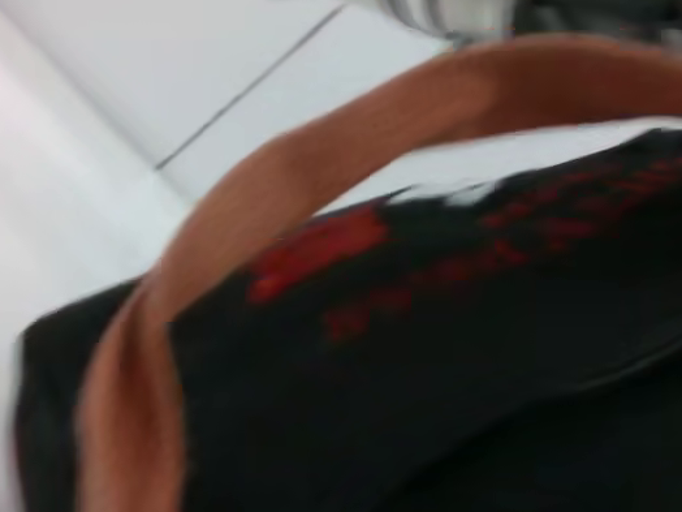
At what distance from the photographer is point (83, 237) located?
513 mm

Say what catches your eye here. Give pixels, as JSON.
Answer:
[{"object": "orange handle", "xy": [345, 142]}]

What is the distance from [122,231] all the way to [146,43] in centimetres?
19.8

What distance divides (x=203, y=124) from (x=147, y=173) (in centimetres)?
6.6

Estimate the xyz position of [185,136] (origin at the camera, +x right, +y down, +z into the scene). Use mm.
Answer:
(-138, -106, 710)

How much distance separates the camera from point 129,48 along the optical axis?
2.239ft

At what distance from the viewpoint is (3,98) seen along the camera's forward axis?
0.547 metres

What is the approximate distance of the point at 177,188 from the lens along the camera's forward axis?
72.6 cm

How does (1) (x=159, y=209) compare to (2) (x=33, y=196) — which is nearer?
(2) (x=33, y=196)

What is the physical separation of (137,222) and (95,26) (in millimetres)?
188

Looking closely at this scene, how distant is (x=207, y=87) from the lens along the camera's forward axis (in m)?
0.697

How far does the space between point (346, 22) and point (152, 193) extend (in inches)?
8.66

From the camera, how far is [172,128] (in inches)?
27.85

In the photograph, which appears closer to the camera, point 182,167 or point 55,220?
point 55,220

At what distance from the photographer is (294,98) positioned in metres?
0.702

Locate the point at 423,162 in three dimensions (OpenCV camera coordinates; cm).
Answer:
(7.7, -8.7, 72.9)

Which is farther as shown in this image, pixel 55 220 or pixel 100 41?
pixel 100 41

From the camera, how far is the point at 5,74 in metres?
0.578
